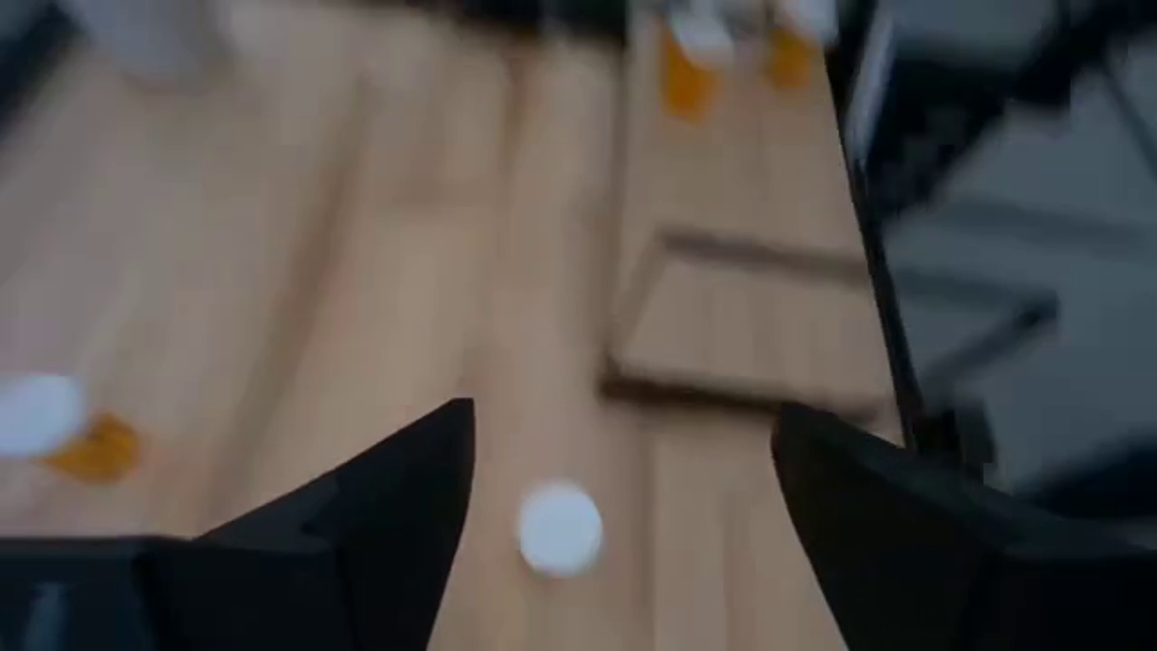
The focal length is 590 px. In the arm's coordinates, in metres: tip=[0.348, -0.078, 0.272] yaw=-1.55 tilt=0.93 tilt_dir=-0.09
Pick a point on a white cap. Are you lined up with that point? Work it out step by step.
White cap: at (557, 527)
Spot straight below the gripper: (531, 618)
Error right in the picture ≈ 0.008 m
Error up in the picture ≈ 0.037 m
Picture right, in the arm's axes = (cos(yaw), sin(yaw)) = (cos(-1.55), sin(-1.55)) = (0.021, -1.000)
Picture up, in the arm's axes = (-sin(yaw), cos(yaw)) = (1.000, 0.021)
Move = error right × picture right + error up × picture up = 0.008 × (0.021, -1.000) + 0.037 × (1.000, 0.021) = (0.037, -0.007) m
New position = tip + move = (0.348, -0.078) + (0.037, -0.007) = (0.385, -0.085) m
Distance to move = √(0.037² + (-0.007)²) = 0.038 m
Lined up (within 0.02 m)? 0.038 ≥ 0.02, so no
